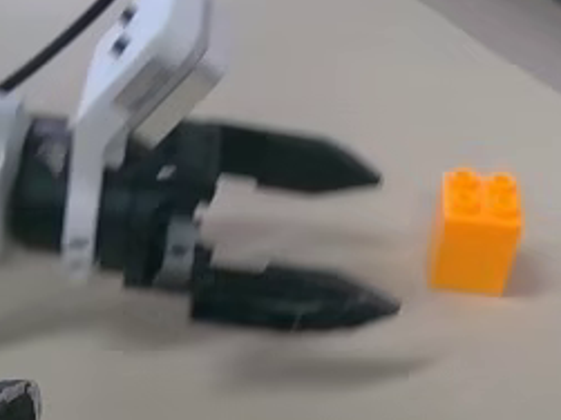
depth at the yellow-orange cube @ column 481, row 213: 346 mm.
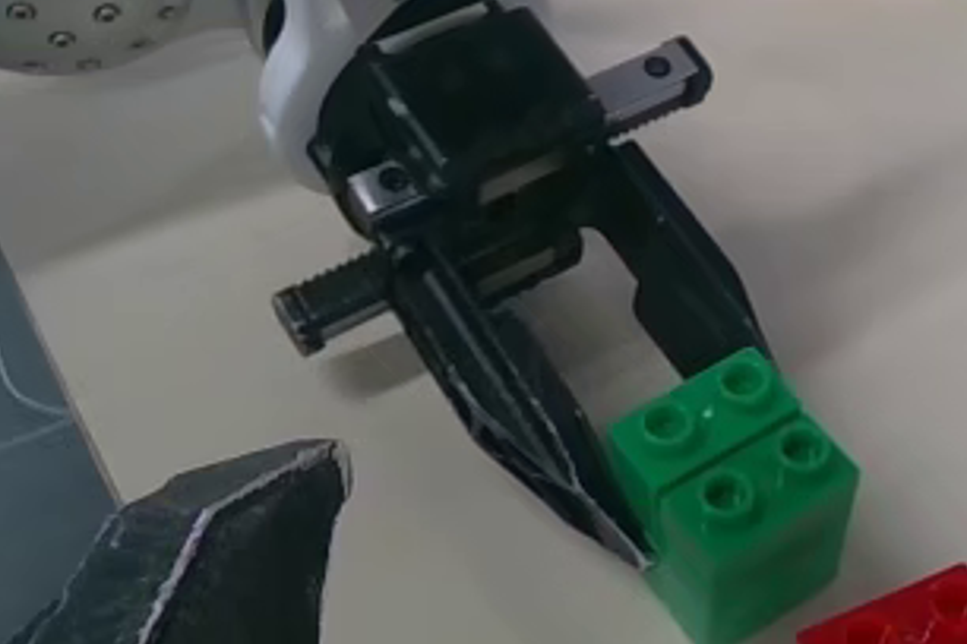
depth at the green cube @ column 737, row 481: 205 mm.
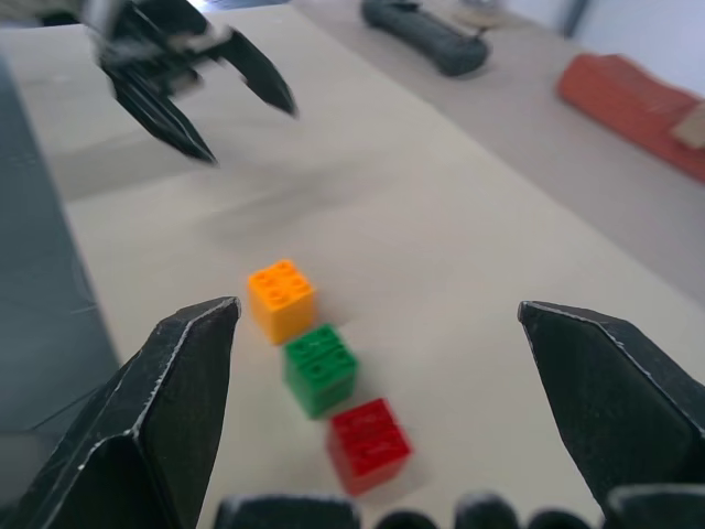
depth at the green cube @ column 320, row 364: 231 mm.
